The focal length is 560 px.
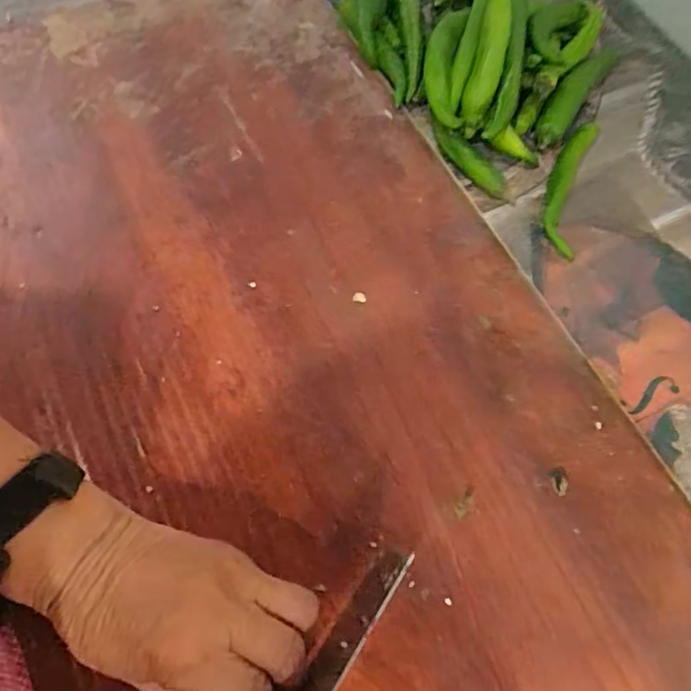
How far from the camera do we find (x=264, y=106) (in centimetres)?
48.1

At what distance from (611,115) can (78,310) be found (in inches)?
18.89

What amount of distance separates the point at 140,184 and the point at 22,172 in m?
0.09

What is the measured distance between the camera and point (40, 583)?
0.25m

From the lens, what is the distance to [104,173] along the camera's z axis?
448 millimetres

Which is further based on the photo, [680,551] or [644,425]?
[644,425]

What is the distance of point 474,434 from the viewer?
14.21 inches

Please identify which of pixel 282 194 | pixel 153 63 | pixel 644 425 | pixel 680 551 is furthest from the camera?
pixel 153 63

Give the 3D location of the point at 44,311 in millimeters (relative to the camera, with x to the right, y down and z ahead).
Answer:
(-206, -24, 382)

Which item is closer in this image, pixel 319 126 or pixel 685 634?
pixel 685 634

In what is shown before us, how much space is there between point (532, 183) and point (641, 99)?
0.16 m

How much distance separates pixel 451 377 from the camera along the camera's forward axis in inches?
14.95

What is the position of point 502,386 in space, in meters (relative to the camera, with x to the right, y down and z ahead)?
(0.106, 0.028, 0.376)

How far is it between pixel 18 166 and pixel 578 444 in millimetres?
465

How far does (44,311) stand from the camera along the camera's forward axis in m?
0.38

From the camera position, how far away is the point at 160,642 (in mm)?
228

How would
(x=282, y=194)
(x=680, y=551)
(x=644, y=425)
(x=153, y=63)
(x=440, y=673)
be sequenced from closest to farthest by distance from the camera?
(x=440, y=673) → (x=680, y=551) → (x=644, y=425) → (x=282, y=194) → (x=153, y=63)

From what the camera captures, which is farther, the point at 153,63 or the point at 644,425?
the point at 153,63

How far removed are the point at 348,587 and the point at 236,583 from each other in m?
0.09

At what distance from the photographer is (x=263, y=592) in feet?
0.86

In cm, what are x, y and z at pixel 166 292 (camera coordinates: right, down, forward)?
(-12.7, -3.7, 39.4)

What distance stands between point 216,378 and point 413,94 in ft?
1.00

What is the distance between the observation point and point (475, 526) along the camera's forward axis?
33.5 centimetres
